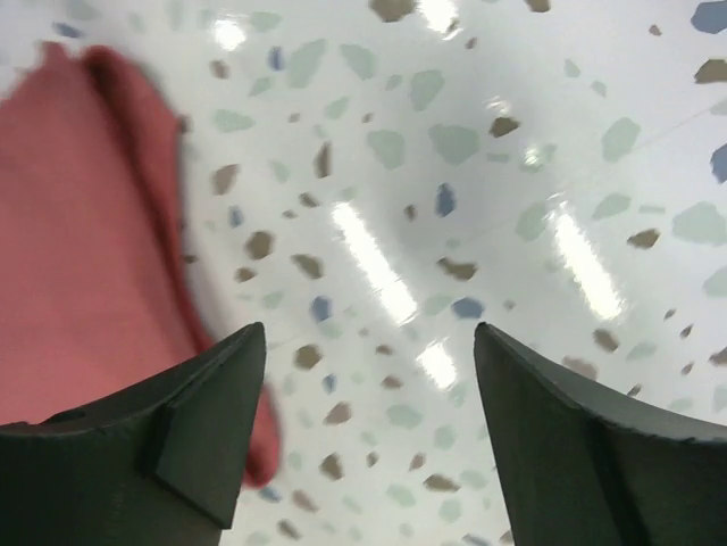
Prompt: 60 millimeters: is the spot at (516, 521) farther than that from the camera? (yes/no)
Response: yes

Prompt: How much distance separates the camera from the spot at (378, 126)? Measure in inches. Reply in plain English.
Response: The spot at (378, 126) has a depth from the camera of 8.5 inches.

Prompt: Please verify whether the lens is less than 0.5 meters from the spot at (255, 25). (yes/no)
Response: yes

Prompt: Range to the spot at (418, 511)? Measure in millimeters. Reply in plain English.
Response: The distance from the camera to the spot at (418, 511) is 279 millimeters.

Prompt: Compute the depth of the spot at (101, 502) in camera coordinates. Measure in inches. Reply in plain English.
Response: The distance between the lens and the spot at (101, 502) is 2.4 inches.

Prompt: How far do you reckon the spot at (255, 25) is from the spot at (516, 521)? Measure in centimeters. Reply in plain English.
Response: A string stretched from the spot at (255, 25) to the spot at (516, 521) would measure 23.2 centimeters.

